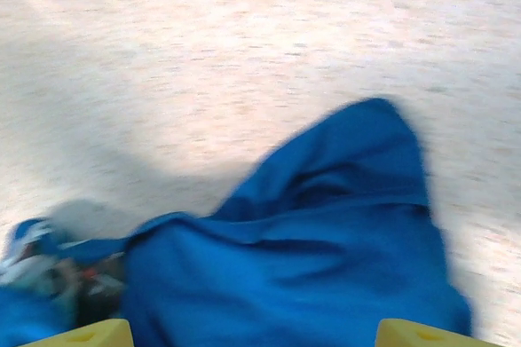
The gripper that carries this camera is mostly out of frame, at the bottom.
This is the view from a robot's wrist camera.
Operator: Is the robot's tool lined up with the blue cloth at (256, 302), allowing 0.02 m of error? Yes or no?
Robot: No.
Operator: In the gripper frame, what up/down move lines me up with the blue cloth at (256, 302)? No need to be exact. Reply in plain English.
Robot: In the gripper's own frame, the vertical correction needed to align with the blue cloth at (256, 302) is 6 cm down.
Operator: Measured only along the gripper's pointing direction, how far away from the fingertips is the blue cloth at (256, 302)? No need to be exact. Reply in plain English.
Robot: The remaining forward travel before the fingers are even with the blue cloth at (256, 302) is 8 cm.
